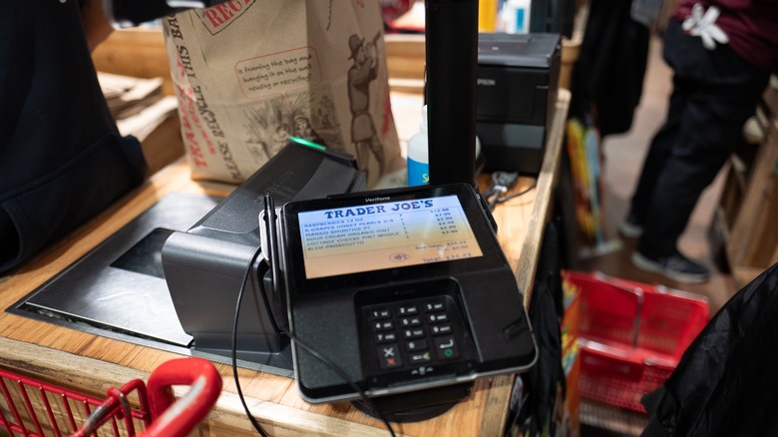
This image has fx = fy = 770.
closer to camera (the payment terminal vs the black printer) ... payment terminal
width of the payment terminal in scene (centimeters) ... 20
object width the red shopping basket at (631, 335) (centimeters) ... 27
